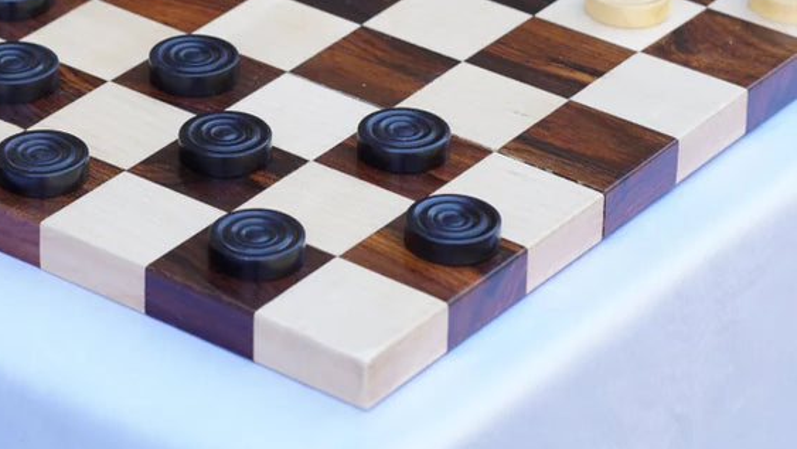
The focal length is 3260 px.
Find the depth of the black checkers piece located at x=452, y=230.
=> That's 119.5 centimetres.
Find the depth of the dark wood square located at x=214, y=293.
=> That's 117.4 centimetres.
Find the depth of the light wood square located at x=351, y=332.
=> That's 115.4 centimetres.
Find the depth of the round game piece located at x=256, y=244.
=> That's 118.6 centimetres.
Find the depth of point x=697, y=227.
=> That's 126.0 centimetres.
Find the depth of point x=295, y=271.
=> That's 118.8 centimetres.
